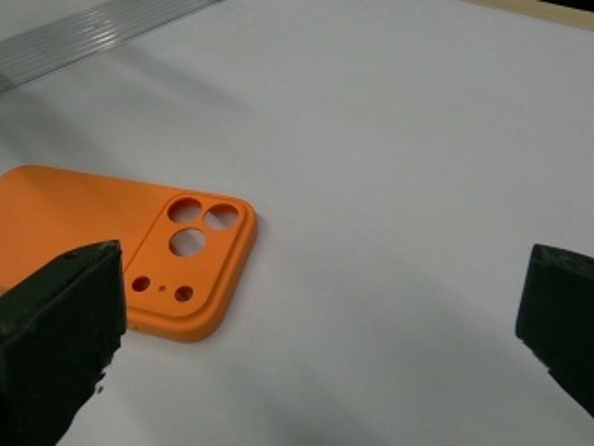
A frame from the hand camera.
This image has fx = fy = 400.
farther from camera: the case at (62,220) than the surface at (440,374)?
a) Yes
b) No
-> a)
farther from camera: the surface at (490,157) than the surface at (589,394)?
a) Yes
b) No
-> a)
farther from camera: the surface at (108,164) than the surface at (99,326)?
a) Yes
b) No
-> a)
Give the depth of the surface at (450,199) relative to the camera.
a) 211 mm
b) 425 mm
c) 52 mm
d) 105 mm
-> a)
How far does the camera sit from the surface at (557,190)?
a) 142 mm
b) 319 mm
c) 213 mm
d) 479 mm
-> c)
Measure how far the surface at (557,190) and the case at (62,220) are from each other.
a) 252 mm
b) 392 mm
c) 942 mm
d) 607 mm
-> a)
